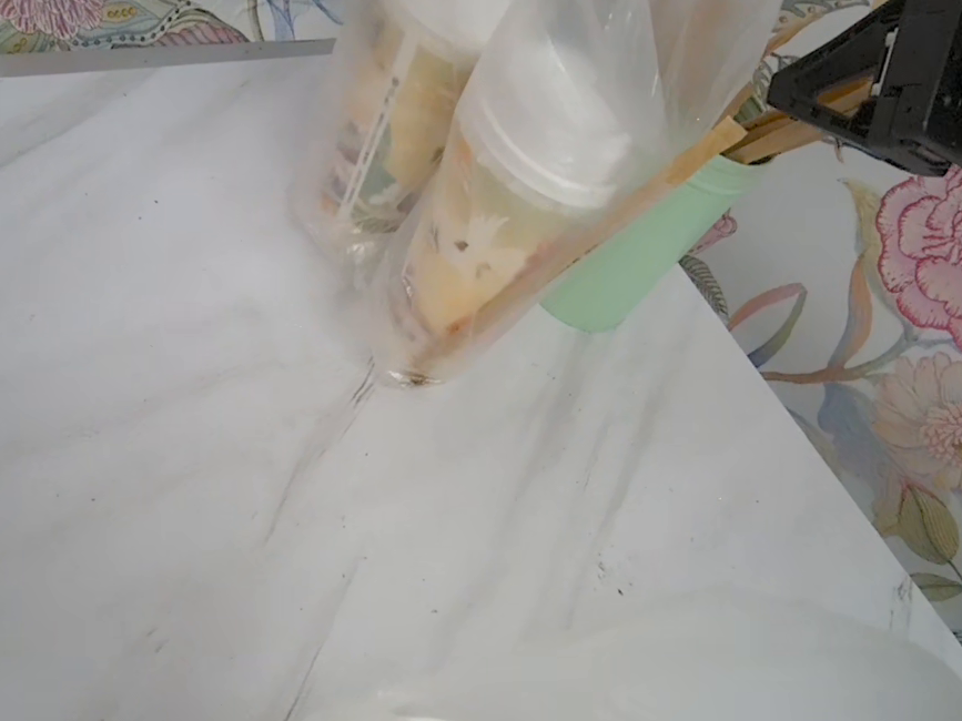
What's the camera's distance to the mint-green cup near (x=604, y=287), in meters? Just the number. 0.520
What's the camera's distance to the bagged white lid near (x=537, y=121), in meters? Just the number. 0.310
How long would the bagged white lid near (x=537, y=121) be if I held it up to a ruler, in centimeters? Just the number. 7.3
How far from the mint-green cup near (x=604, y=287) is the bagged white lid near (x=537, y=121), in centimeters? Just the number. 22.7
